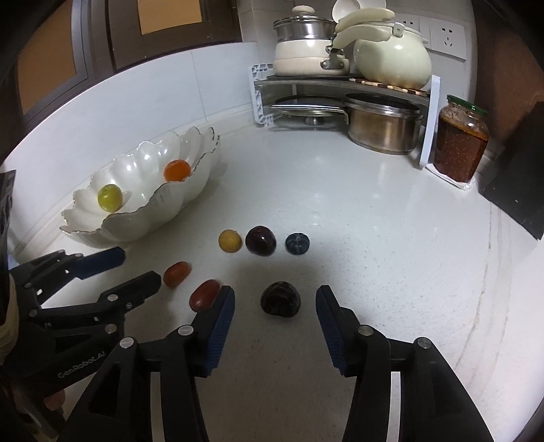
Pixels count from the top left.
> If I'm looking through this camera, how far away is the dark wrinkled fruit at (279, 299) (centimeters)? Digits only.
14.2
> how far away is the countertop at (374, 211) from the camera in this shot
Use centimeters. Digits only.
22.7
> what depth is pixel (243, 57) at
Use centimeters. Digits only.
39.2
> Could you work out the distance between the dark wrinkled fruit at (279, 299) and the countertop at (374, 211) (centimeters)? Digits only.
15.9
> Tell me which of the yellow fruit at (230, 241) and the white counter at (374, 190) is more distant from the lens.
white counter
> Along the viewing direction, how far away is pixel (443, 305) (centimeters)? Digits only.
13.2
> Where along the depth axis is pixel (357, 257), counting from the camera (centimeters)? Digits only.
18.3
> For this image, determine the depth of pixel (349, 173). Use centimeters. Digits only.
29.3
